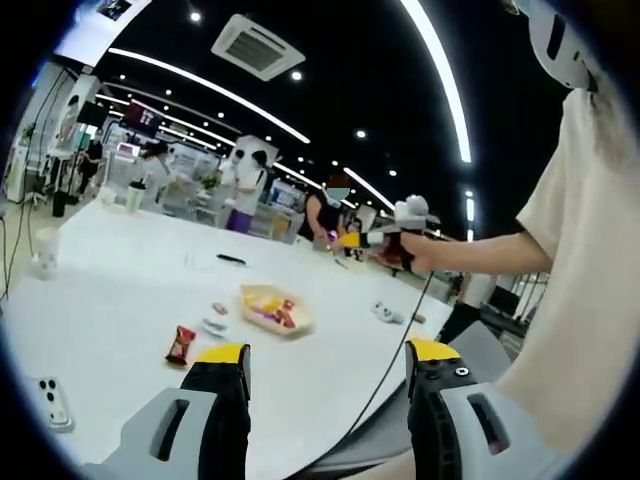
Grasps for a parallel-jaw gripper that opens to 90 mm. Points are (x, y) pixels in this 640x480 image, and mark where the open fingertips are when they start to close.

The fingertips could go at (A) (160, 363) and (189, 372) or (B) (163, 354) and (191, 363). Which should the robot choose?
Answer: B

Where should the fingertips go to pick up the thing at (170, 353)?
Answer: [[168, 342], [194, 351]]

